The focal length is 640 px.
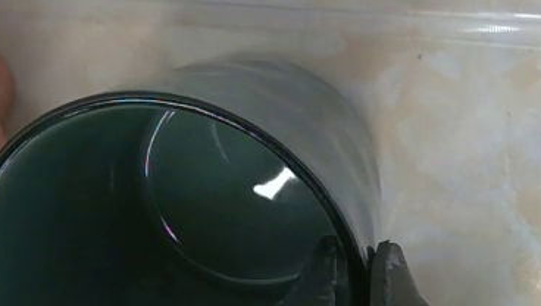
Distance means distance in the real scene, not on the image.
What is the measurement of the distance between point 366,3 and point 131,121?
7.9 cm

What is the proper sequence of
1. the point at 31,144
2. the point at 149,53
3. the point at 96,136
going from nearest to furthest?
1. the point at 31,144
2. the point at 96,136
3. the point at 149,53

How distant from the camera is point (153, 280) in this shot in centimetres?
18.9

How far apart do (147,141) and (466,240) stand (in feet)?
0.361

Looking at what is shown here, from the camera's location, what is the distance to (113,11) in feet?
0.717

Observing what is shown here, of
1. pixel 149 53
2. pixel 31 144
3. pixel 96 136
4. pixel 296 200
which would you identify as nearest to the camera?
pixel 31 144

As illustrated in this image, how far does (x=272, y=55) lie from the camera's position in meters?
0.210

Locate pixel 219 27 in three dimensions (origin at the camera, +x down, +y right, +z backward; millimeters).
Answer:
(-41, -16, -211)

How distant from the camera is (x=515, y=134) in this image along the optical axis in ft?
0.649

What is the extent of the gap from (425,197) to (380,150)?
0.075 feet

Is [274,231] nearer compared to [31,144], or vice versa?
[31,144]

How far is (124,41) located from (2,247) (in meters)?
0.094

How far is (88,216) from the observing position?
0.572ft

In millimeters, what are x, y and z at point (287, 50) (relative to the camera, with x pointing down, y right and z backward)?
(-33, 6, -208)

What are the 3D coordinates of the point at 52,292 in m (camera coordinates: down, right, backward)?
(0.034, -0.052, -0.161)

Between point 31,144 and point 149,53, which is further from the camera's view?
point 149,53

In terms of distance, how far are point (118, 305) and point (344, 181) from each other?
7.5 centimetres

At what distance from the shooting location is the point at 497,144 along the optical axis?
20.0 centimetres

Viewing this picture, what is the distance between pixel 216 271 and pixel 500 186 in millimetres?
97

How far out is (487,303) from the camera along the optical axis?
21.8cm

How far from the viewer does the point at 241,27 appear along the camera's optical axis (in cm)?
21.0

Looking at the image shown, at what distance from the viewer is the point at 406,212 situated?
21.5cm
